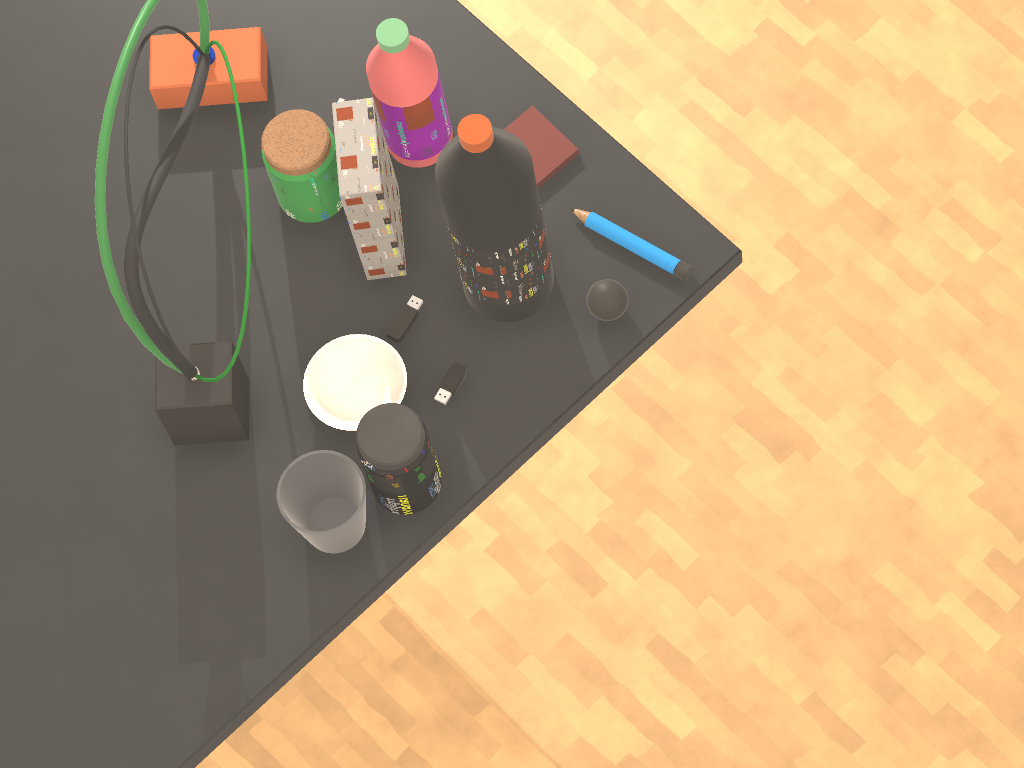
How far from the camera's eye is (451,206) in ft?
8.39

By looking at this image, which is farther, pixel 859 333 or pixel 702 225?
pixel 859 333

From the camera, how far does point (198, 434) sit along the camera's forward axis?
8.914 feet

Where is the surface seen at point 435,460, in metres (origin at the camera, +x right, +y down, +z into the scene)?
(-0.070, 0.070, 2.651)

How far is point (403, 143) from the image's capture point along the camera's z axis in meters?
2.79

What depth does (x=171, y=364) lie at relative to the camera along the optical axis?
263.0 centimetres

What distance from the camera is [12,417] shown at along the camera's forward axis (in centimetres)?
277.0

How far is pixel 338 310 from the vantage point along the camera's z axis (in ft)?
9.13

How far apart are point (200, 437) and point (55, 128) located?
0.39 meters

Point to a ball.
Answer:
(607,300)

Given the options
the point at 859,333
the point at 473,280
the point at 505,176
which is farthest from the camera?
the point at 859,333

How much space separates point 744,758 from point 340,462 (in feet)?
2.69

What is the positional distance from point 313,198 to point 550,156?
23.7 centimetres

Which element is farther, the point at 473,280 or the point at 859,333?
the point at 859,333

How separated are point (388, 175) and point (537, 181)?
6.44 inches

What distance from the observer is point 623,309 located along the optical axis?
8.950 ft

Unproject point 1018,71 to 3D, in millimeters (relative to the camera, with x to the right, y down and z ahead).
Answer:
(625, -386, 3554)

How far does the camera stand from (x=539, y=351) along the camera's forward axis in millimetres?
2745

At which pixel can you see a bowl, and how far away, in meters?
(353, 379), 2.747 meters
